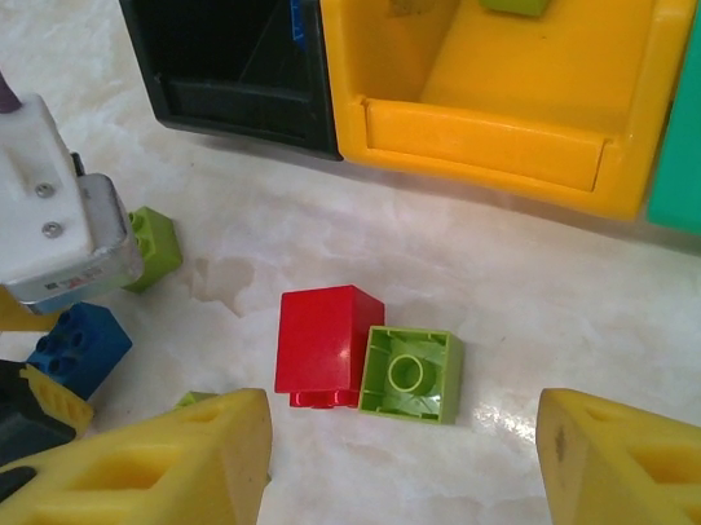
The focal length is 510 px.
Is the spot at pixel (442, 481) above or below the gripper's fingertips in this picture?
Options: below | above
below
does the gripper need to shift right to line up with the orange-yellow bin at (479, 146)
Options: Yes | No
Yes
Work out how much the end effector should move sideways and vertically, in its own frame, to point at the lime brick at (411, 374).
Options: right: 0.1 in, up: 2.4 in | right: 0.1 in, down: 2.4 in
right: 0.1 in, down: 2.4 in
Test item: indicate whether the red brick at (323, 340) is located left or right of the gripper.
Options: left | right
left
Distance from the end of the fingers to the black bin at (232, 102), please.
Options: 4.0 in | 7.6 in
7.6 in
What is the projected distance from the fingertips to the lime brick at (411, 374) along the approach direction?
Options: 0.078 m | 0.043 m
0.078 m
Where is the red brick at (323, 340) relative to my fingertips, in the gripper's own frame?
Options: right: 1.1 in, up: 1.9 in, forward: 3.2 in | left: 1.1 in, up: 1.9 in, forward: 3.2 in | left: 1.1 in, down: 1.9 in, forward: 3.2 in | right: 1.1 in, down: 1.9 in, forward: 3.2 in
left: 1.1 in, down: 1.9 in, forward: 3.2 in
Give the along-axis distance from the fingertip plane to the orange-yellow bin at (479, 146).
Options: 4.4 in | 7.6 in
4.4 in
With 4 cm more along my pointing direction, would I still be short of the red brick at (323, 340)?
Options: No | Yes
Yes
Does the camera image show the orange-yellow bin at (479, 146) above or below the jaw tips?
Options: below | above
above
